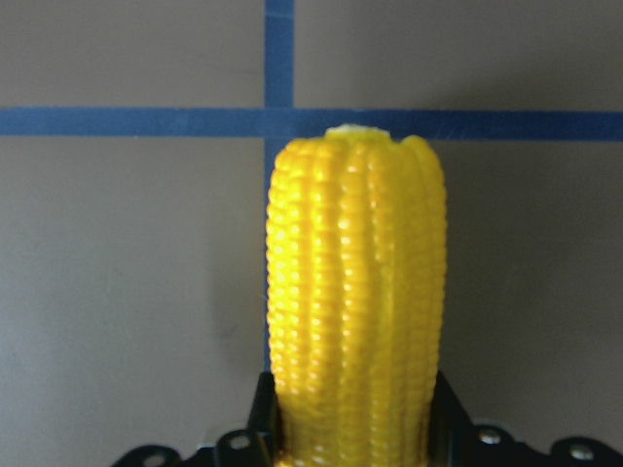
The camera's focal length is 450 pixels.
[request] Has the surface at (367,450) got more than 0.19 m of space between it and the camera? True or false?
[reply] false
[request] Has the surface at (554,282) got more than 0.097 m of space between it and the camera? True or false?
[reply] true
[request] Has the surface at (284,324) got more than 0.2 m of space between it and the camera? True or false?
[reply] false
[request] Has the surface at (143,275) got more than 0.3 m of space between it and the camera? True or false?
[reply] false
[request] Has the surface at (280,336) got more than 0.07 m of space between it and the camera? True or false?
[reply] true
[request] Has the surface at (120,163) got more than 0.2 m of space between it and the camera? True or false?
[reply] false
